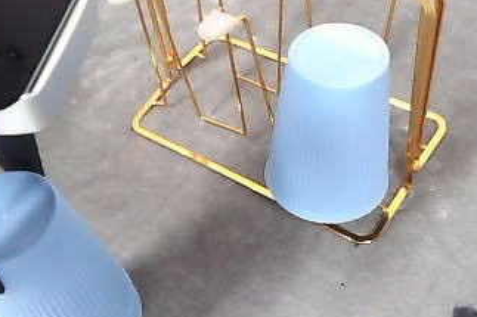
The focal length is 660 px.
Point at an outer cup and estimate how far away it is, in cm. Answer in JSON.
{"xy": [330, 151], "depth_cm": 37.9}
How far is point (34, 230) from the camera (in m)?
0.334
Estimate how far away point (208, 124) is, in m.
0.556
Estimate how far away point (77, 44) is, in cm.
25.7
